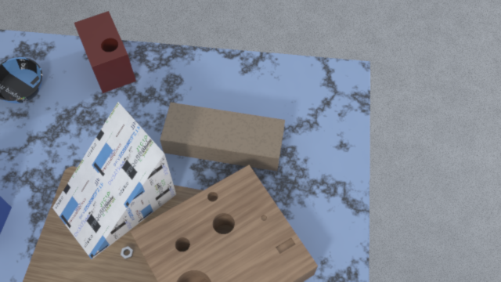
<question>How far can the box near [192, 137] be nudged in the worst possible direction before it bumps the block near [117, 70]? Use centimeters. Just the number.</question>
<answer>8.0</answer>
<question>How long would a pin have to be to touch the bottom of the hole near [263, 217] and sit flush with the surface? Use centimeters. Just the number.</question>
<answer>0.3</answer>
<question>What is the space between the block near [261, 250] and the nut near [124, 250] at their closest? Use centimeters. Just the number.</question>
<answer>0.8</answer>
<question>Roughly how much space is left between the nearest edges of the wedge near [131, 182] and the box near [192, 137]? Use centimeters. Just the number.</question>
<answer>2.3</answer>
